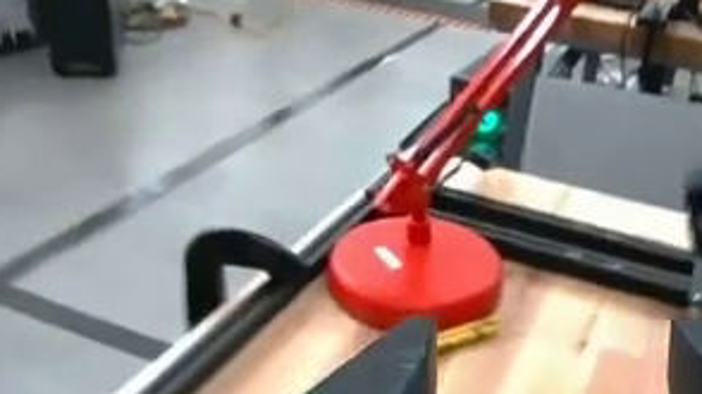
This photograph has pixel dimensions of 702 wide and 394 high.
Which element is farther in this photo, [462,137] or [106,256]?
[106,256]

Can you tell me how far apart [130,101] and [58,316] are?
151.8cm

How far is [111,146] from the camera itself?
3.005m

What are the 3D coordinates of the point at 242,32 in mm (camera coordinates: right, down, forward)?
(-563, -885, 4363)

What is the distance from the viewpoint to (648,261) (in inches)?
26.88

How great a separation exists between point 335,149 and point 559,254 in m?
2.389

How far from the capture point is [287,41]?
4229 millimetres

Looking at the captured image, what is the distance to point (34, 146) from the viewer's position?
2976mm

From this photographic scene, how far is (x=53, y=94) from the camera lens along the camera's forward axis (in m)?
3.456

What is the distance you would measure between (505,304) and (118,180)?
7.589 ft

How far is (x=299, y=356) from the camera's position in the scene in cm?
58.0

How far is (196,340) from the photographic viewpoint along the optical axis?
57.3 centimetres

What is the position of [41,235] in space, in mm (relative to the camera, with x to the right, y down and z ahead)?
(-883, 114, 2432)

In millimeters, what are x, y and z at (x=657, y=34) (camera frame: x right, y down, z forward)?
(642, -343, 1551)

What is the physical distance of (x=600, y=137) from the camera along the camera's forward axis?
5.164ft

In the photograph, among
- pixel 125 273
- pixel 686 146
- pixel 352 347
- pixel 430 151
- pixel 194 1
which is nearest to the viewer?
pixel 352 347

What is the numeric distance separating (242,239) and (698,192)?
1.262ft

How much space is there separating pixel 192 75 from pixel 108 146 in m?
0.819

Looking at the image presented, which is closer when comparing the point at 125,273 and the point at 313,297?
the point at 313,297

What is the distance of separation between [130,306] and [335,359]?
1649mm

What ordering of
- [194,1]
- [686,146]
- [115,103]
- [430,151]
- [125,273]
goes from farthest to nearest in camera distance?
[194,1], [115,103], [125,273], [686,146], [430,151]

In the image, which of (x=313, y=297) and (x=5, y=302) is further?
(x=5, y=302)

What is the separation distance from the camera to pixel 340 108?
3.441m
